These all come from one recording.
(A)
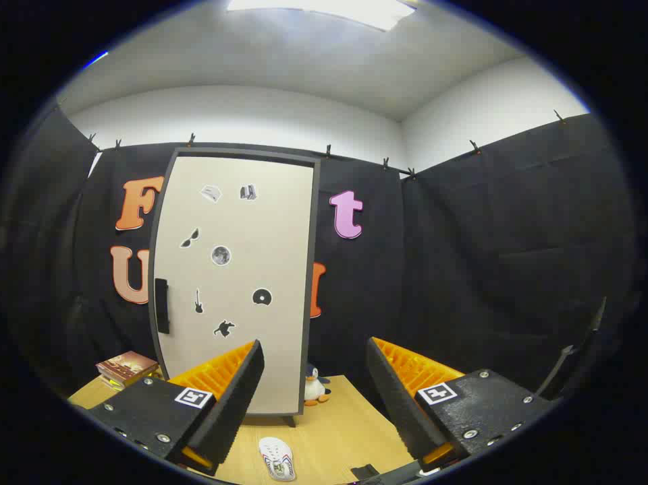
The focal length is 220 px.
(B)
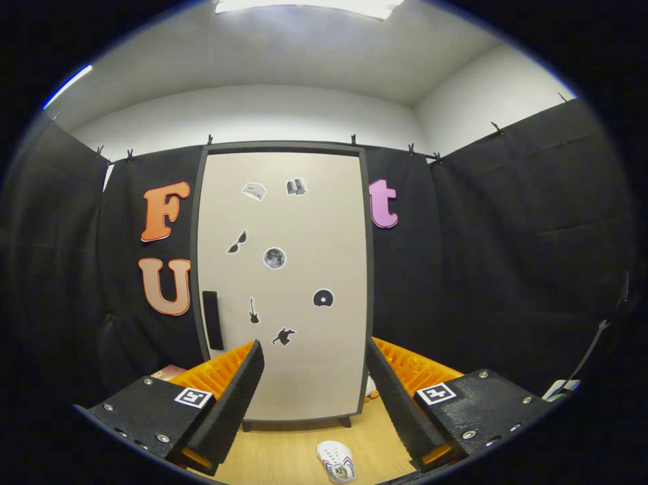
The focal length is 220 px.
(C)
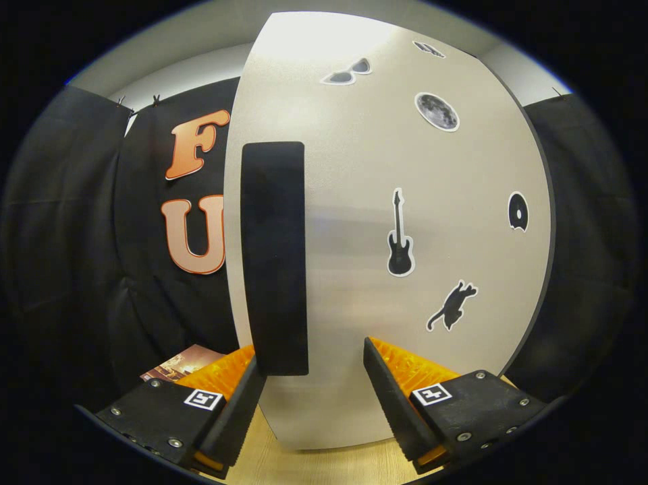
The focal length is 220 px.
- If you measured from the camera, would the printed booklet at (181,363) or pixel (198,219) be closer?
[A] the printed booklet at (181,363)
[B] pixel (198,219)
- [A]
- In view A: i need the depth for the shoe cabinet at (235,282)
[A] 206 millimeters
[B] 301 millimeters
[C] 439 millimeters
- [C]
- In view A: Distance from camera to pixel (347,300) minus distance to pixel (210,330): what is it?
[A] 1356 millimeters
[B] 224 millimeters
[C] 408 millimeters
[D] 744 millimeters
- [D]
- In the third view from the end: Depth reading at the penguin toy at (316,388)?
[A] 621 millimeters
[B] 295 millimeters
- [A]
